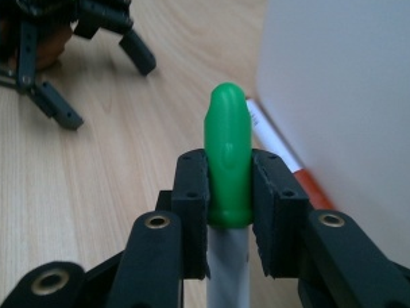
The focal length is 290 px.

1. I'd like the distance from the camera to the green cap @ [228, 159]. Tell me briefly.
Somewhere near 96 millimeters.
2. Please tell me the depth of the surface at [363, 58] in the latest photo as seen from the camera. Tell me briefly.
I'd estimate 138 millimeters.
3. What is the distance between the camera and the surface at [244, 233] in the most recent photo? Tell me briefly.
Roughly 95 millimeters from the viewpoint.
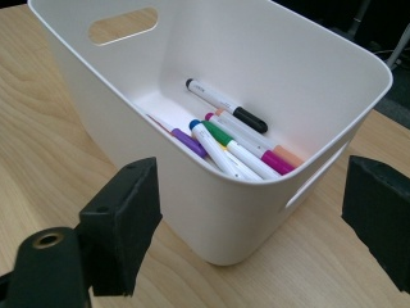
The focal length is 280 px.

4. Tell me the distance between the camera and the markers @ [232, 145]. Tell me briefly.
About 316 millimeters from the camera.
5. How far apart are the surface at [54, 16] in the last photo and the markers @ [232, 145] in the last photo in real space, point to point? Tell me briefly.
Roughly 208 millimeters in a straight line.
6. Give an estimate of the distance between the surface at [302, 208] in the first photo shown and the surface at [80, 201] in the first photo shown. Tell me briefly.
Around 162 millimeters, point to point.
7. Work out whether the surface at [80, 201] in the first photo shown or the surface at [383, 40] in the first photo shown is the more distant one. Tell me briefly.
It's the surface at [80, 201] in the first photo shown.
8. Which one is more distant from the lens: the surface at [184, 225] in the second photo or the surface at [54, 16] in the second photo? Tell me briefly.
The surface at [54, 16] in the second photo is farther.
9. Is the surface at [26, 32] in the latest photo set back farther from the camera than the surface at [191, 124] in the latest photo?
yes
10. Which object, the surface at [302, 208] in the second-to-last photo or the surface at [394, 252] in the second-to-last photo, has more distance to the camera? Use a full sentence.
The surface at [394, 252] in the second-to-last photo is more distant.
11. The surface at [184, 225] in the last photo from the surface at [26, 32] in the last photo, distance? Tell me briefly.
Roughly 441 millimeters.
